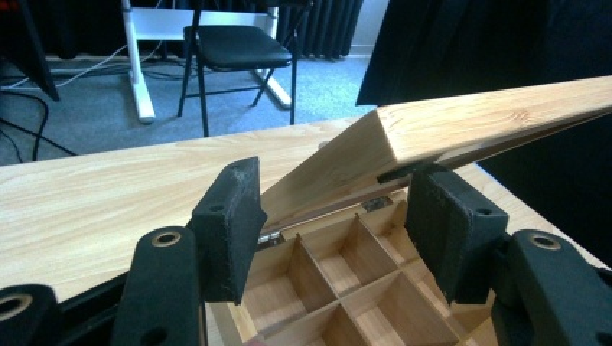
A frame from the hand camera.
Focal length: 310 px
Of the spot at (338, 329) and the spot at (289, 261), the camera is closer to the spot at (338, 329).
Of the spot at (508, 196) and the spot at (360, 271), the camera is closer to the spot at (360, 271).
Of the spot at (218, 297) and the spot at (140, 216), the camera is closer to the spot at (218, 297).
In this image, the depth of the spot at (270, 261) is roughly 288 millimetres.
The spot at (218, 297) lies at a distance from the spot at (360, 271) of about 275 millimetres.
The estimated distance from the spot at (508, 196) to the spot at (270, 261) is 443 millimetres.
